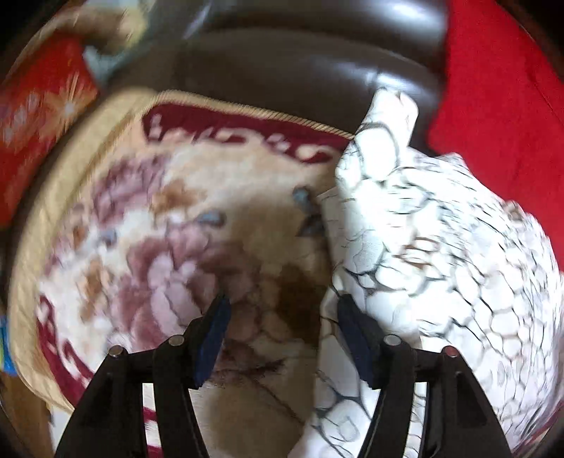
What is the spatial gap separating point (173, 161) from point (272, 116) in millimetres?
175

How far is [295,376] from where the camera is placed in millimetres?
126

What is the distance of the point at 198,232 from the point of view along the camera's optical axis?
7.16 inches

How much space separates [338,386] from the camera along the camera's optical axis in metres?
0.086

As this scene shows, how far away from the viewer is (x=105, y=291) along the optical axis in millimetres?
142

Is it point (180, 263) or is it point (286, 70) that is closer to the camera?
point (180, 263)

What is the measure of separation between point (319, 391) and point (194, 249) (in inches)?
5.63

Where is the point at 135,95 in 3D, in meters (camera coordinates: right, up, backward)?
(-0.269, 0.268, -0.260)

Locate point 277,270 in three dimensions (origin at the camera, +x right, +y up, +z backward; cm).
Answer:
(-0.3, -2.3, -17.0)

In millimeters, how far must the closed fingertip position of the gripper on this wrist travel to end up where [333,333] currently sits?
42

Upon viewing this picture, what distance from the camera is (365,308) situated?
0.096 metres

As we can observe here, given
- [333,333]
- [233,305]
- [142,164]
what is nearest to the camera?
[333,333]

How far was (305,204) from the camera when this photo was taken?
0.208m

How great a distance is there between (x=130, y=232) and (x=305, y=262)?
0.560 feet

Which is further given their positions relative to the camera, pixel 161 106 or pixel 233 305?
pixel 161 106

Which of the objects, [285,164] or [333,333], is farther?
[285,164]

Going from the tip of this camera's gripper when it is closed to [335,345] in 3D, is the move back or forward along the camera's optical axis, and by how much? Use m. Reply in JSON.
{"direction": "back", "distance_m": 0.034}

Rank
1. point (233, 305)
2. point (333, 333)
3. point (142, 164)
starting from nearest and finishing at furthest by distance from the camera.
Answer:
point (333, 333) < point (233, 305) < point (142, 164)

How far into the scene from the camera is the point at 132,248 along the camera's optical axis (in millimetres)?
168

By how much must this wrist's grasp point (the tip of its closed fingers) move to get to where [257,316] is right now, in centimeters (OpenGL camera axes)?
(-1.7, -1.9, -1.8)

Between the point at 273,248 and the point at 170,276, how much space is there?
0.089 m

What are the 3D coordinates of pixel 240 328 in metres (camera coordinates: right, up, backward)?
(-0.029, -0.062, -0.142)

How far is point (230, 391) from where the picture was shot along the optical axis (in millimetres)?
115

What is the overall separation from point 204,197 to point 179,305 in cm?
11.0

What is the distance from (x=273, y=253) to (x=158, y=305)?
0.103m

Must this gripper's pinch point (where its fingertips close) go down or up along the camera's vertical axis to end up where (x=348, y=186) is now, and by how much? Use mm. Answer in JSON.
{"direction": "up", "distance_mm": 68}

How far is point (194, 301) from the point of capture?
0.149m
